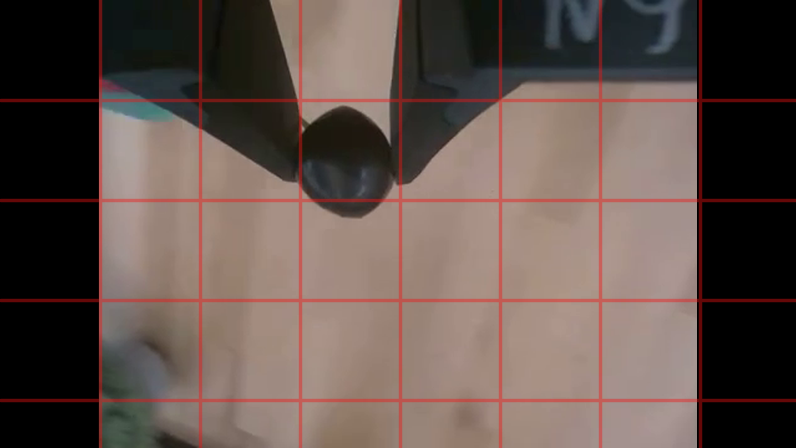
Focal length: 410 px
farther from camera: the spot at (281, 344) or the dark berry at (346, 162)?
The spot at (281, 344)

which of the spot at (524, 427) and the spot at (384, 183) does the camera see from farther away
The spot at (524, 427)

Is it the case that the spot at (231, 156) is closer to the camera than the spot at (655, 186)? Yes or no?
No

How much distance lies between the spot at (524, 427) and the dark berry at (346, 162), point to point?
0.386 m

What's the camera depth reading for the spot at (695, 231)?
0.305 m

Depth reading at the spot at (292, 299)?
0.419 m

